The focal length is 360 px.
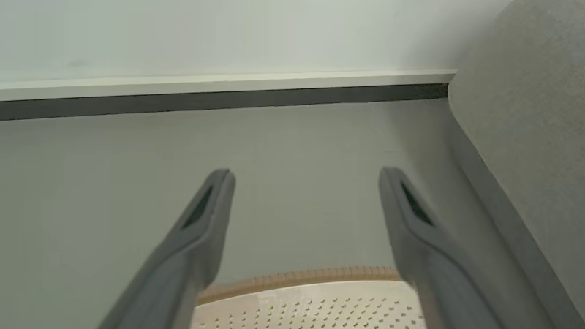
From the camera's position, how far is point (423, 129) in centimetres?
67.3

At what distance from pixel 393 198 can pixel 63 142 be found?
0.590m

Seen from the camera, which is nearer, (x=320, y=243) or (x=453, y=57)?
(x=320, y=243)

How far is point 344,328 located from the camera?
39.7cm

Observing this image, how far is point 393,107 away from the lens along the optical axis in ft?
2.295

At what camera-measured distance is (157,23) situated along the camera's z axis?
48.4 centimetres

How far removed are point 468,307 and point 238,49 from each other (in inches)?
21.03

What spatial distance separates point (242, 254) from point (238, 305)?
0.165m

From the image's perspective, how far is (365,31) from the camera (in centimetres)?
56.8

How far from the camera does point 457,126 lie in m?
0.543

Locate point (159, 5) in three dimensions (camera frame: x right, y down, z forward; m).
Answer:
(-0.177, -0.211, 0.463)

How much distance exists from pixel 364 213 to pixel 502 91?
0.253 m

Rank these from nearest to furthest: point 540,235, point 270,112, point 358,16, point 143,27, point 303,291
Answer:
1. point 303,291
2. point 540,235
3. point 143,27
4. point 358,16
5. point 270,112

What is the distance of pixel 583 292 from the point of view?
36.8cm

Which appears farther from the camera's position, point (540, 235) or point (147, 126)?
point (147, 126)

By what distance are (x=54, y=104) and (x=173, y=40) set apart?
218 mm

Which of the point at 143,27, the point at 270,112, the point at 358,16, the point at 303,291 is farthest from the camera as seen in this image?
the point at 270,112

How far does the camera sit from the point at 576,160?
36.2 centimetres

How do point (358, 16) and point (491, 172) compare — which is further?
point (358, 16)

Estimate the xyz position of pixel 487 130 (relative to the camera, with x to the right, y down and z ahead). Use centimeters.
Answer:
(26.5, -4.6, 47.7)

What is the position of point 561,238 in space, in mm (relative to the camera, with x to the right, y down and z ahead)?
(299, 83, 387)

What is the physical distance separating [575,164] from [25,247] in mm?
646

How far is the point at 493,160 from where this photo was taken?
47.3 centimetres
